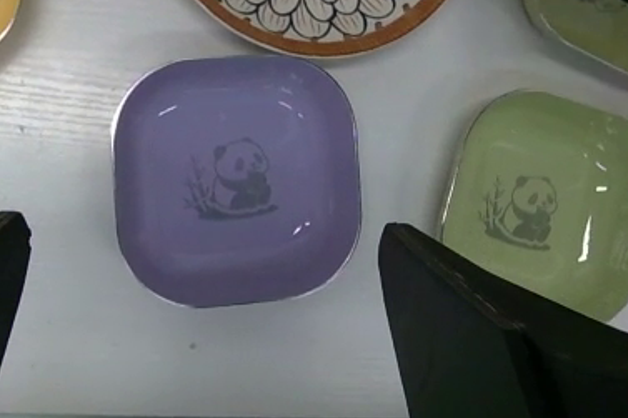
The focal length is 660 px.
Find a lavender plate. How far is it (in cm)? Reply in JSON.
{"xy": [235, 160], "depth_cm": 40.6}
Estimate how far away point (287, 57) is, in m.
0.389
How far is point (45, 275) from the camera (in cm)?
39.4
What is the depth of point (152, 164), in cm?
39.7
